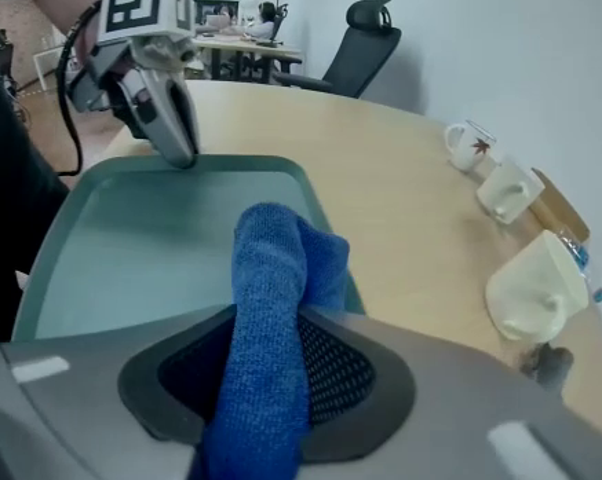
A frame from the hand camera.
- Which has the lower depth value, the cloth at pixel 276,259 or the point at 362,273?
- The cloth at pixel 276,259 is the nearer one.
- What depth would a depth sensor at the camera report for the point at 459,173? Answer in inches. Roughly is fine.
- Estimated at 14 inches.
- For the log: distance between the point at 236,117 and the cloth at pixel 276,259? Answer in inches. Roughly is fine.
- That's roughly 12 inches.
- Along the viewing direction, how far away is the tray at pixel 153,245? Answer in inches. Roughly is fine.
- Looks like 6 inches.
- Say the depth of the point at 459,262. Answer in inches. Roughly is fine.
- Depth: 9 inches.
